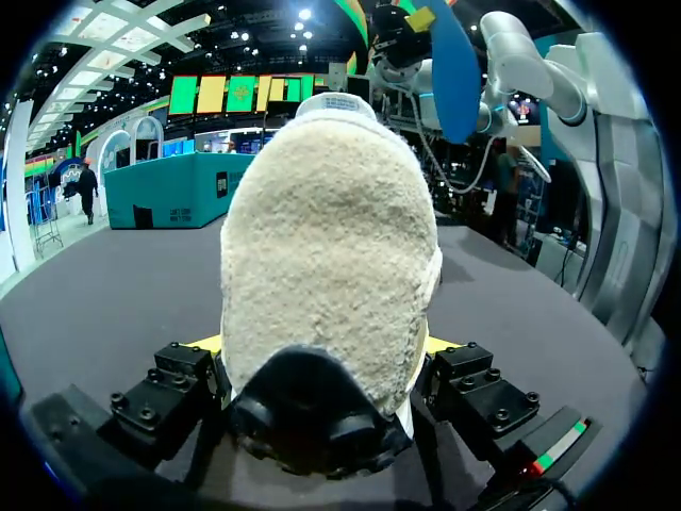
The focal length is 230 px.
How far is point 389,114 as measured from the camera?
1.952m

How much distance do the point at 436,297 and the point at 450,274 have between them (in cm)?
7.0

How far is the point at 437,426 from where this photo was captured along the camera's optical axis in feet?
0.266

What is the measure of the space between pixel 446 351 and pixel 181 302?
200mm

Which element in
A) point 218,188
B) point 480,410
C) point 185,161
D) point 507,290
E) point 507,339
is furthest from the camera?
point 218,188

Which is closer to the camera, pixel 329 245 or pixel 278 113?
pixel 329 245

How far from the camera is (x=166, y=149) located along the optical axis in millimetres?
4179

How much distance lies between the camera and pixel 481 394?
0.046 m

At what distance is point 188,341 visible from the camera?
12.6 cm

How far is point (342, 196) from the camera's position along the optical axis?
50 millimetres

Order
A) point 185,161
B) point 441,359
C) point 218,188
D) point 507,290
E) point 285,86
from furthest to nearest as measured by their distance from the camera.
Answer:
point 285,86, point 218,188, point 185,161, point 507,290, point 441,359

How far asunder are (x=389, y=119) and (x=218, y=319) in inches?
95.54

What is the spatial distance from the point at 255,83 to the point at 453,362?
6593 millimetres

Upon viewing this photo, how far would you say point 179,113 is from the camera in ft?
13.687

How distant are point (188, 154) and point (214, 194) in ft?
0.357

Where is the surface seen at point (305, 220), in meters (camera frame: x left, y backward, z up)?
(0.006, -0.051, 0.008)

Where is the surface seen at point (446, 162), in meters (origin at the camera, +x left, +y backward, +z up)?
(-1.323, -2.244, 1.085)

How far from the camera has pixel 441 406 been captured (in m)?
0.061

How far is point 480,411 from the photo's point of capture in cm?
3.9

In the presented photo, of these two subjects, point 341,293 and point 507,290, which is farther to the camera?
point 507,290

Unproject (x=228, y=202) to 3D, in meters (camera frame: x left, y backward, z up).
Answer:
(0.242, -0.470, 0.120)

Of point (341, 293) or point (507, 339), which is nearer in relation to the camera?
point (341, 293)

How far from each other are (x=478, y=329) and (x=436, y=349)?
0.115 m
